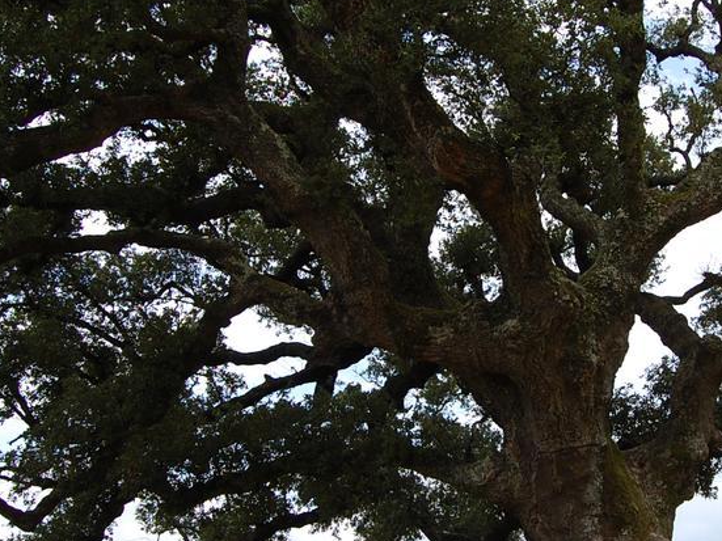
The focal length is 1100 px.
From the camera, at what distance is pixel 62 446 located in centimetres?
1483

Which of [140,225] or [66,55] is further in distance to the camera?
[140,225]

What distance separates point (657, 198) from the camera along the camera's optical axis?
1401 centimetres

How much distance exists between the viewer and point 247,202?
1563cm

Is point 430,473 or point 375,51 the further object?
point 430,473

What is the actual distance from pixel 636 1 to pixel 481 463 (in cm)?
692

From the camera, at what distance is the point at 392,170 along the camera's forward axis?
14.2 m

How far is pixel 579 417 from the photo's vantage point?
12.8 m

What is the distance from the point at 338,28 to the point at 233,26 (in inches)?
70.9

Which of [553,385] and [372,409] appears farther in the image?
[372,409]

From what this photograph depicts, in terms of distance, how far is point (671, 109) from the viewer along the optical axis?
15.7 meters

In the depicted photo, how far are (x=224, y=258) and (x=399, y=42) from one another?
431cm

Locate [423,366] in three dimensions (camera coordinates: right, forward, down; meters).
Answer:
(0.95, 16.49, 1.43)

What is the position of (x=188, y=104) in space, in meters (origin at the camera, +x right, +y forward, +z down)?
(-1.93, 12.91, -1.88)

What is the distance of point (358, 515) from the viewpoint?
16231mm

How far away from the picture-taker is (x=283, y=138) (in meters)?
15.0

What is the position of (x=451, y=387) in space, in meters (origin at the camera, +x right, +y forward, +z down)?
(1.46, 17.66, 1.88)

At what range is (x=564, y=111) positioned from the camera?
42.6 feet

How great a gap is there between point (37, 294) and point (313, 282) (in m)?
3.94

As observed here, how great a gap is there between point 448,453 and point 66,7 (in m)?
7.48

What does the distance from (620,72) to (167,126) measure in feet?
20.3
